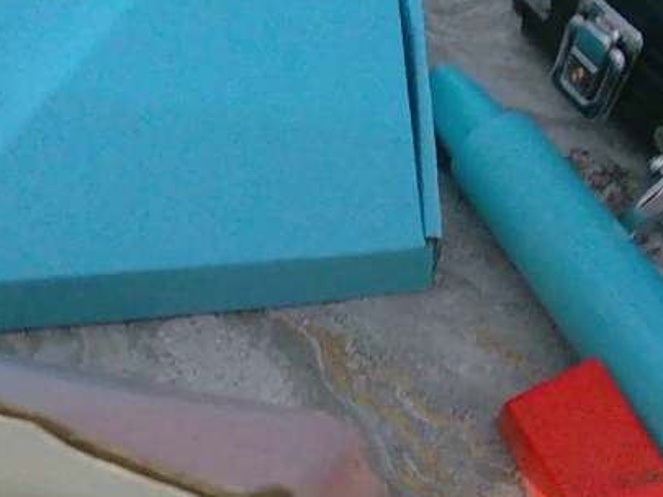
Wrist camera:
The 3D distance between the red block at <606, 481> and the teal cylinder at <595, 317> comes to 5 centimeters.
Looking at pixel <310, 22> and the red block at <606, 481>, the camera sits closer to the red block at <606, 481>.
Along the camera's viewing axis, the closed blue box at <153, 138> is 22 centimeters out.
The distance of the closed blue box at <153, 138> from pixel <572, 398> is about 16 centimeters.
From the lens, the teal cylinder at <595, 317> is about 18 centimeters away.
Looking through the camera, pixel <449, 321> is about 22 centimeters away.
The camera sees pixel <177, 120> at a depth of 23 centimeters.
The camera sees pixel <30, 342> at a depth of 23 centimeters.
